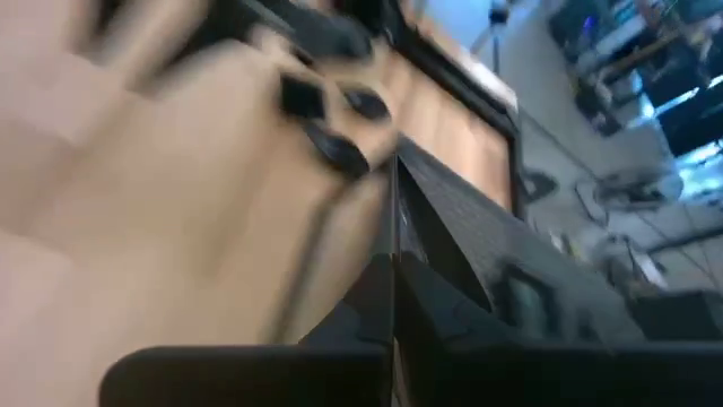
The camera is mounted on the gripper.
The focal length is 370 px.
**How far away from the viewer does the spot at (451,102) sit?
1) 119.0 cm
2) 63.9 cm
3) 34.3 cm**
2

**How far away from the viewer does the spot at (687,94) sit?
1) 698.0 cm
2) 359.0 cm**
2

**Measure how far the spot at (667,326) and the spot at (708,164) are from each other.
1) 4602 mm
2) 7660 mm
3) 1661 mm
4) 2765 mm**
4

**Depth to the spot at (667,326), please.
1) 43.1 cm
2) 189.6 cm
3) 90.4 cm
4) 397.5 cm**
2

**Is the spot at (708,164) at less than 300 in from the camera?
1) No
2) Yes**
2

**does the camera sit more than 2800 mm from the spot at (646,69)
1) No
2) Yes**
2

